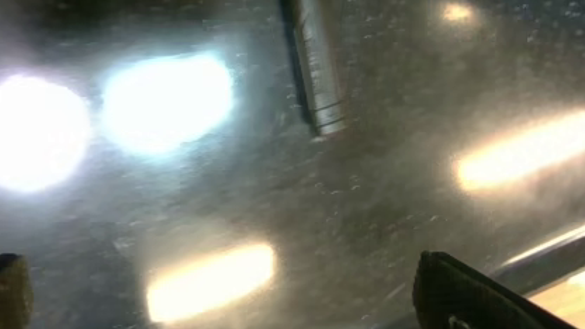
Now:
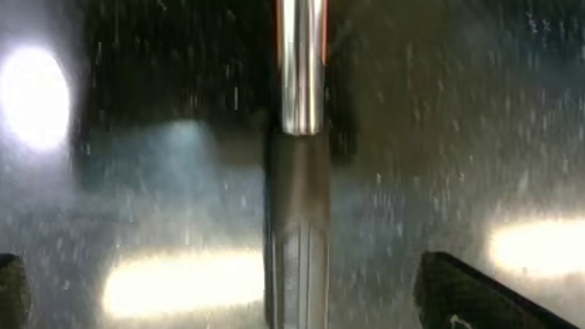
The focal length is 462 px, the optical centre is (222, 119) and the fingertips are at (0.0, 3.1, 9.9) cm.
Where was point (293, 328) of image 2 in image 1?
[322, 95]
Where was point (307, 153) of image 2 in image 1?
out of view
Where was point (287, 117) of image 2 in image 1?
out of view
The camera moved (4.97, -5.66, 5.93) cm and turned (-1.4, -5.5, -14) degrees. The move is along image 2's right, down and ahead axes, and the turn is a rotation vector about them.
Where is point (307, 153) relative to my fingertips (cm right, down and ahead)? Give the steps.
Same point in image 1: out of view, so can't triangulate
Estimated depth ≈ 11.6 cm
Right of the camera = (x - centre x) · depth / focal length = (307 - 222) · 11.6 / 462 = 2.1 cm
Down from the camera = (y - centre y) · depth / focal length = (153 - 119) · 11.6 / 462 = 0.9 cm
From the fingertips = (right, down, depth) - fingertips = (2.1, 0.9, 11.6) - (0.0, 3.1, 9.9) = (2.1, -2.2, 1.7) cm
Is that point where the fingertips would close? no
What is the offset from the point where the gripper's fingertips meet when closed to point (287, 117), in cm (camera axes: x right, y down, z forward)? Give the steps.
Same point in image 1: out of view, so can't triangulate
Estimated depth ≈ 11.2 cm
Right of the camera = (x - centre x) · depth / focal length = (287 - 222) · 11.2 / 462 = 1.6 cm
Down from the camera = (y - centre y) · depth / focal length = (117 - 119) · 11.2 / 462 = 0.0 cm
From the fingertips = (right, down, depth) - fingertips = (1.6, 0.0, 11.2) - (0.0, 3.1, 9.9) = (1.6, -3.1, 1.3) cm
Is that point where the fingertips would close? no
